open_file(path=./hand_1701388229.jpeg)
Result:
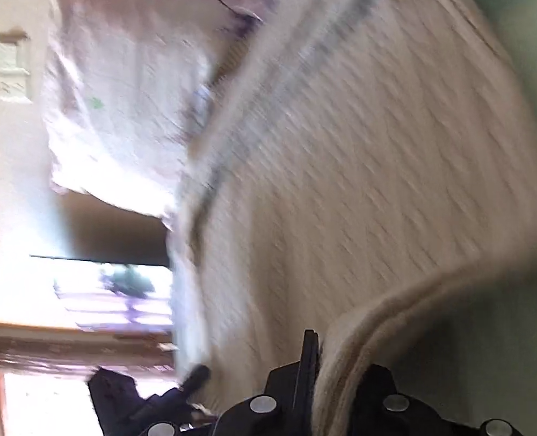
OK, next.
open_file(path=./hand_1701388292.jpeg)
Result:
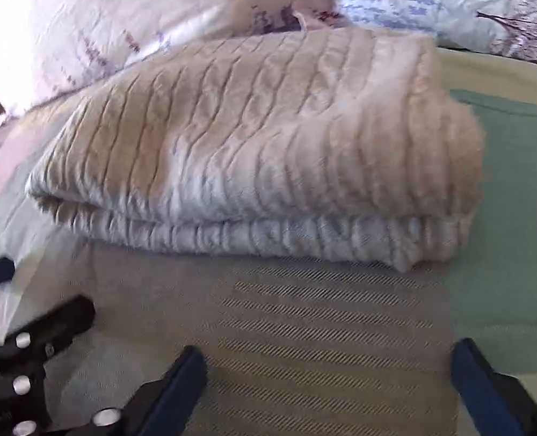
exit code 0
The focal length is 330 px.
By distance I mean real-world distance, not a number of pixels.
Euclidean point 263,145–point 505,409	11 centimetres
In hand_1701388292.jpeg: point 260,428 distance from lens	9 centimetres
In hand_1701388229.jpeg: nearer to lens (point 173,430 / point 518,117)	Point 173,430
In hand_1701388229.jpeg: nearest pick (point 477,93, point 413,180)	Point 477,93
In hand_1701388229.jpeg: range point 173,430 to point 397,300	7 centimetres
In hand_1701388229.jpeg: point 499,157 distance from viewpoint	10 centimetres
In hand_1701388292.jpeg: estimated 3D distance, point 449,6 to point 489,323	29 centimetres
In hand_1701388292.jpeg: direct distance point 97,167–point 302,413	14 centimetres
